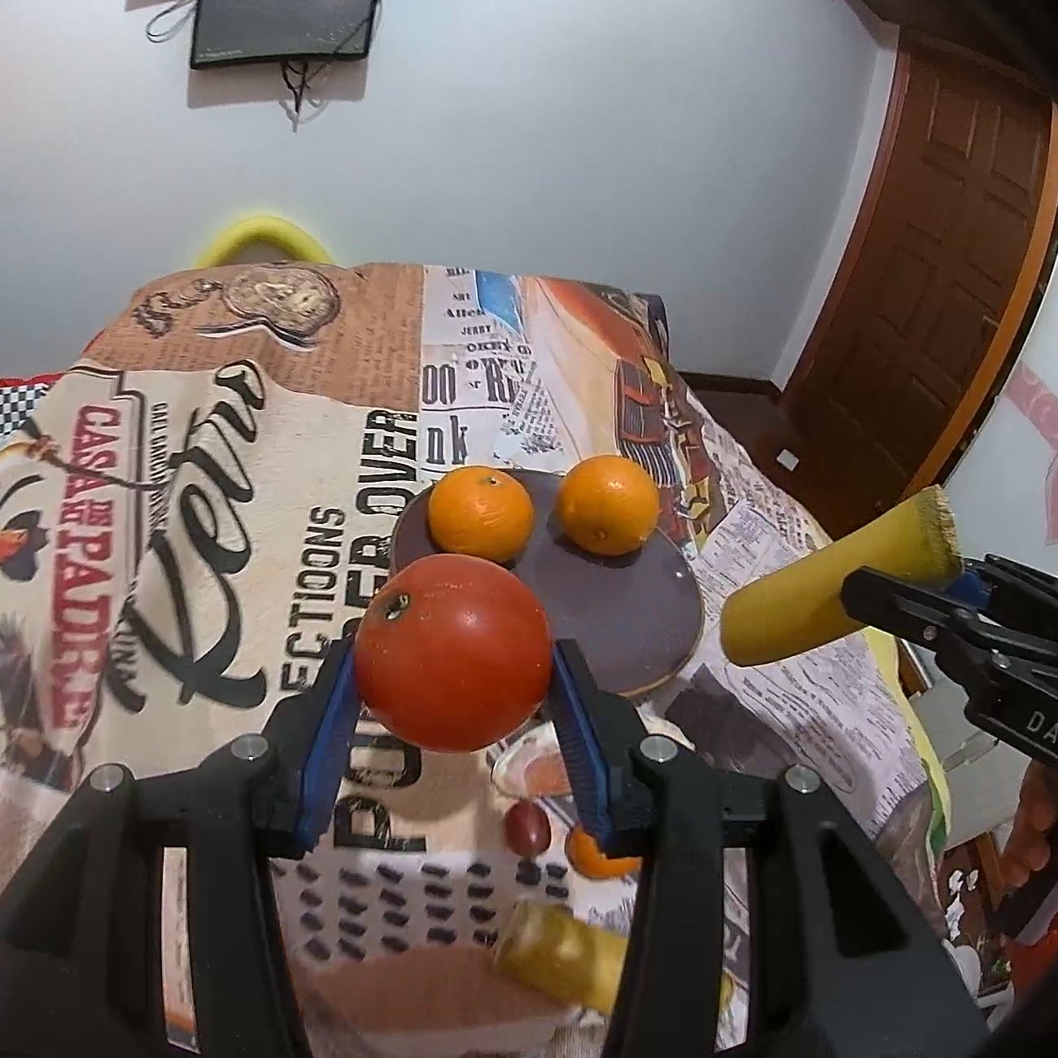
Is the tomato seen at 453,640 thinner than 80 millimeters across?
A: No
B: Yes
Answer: B: Yes
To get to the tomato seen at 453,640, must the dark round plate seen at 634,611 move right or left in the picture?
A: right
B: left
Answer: B: left
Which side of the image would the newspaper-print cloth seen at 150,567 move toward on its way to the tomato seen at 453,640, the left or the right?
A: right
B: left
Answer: A: right
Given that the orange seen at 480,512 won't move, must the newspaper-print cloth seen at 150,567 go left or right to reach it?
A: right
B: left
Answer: A: right
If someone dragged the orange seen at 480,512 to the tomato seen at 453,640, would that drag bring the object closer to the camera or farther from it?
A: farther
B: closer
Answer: B: closer
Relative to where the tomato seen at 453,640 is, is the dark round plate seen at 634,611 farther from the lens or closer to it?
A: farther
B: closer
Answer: A: farther
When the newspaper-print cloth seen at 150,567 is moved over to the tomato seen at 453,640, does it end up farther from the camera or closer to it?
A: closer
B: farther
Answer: A: closer
